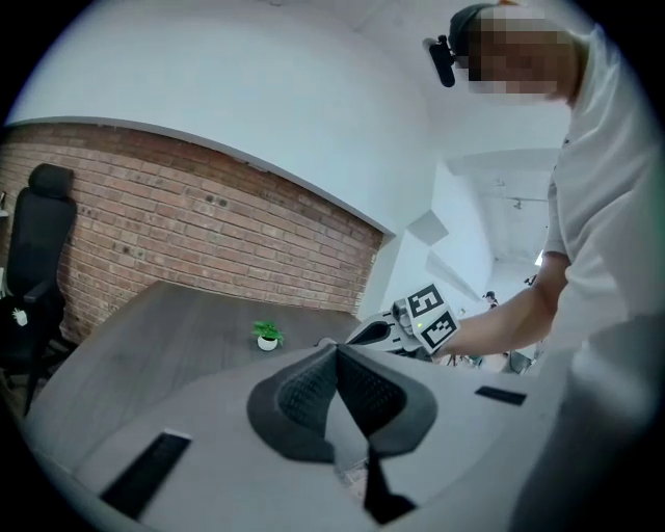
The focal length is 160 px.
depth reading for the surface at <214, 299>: 633 millimetres
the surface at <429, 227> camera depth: 1049 millimetres
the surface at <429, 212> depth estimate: 929 millimetres
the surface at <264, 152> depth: 582 millimetres
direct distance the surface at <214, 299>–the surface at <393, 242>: 1169 millimetres
